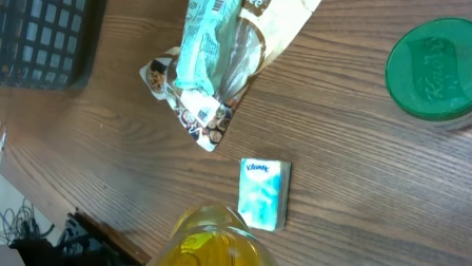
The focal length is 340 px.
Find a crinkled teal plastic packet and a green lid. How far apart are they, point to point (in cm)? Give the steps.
Crinkled teal plastic packet: at (214, 10), depth ≈ 37.7 cm
Green lid: at (443, 65), depth ≈ 22.1 cm
Offset in the image plane ≈ 18.5 cm
Depth offset = 37.7 - 22.1 = 15.6 cm
Straight-line distance = sqrt(offset in the image plane^2 + depth offset^2) = sqrt(18.5^2 + 15.6^2) = 24.2 cm
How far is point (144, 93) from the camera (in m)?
0.538
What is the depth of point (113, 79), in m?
0.594
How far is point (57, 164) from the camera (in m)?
0.704
